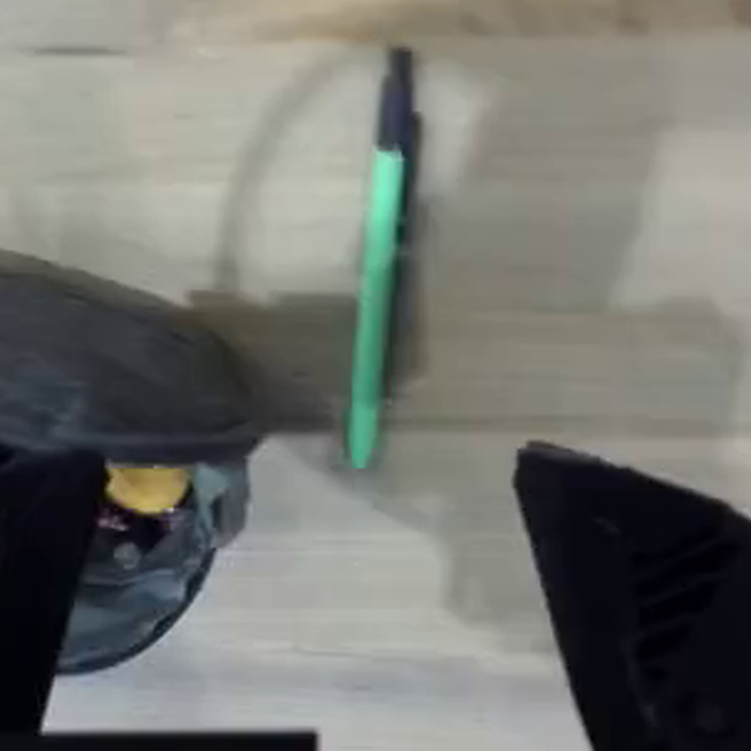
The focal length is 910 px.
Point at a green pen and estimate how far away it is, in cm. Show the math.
Location: (395, 132)
Endpoints: (358, 467), (404, 51)
Size in the image = sqrt((404 - 358)^2 + (467 - 51)^2) = 419 px
Physical size ≈ 14.3 cm
Depth = focal length * physical size / size in the image = 910 * 14.3 / 419 = 31.1 cm
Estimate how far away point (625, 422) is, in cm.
32.3
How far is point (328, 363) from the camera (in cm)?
33.1
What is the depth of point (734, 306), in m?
0.308
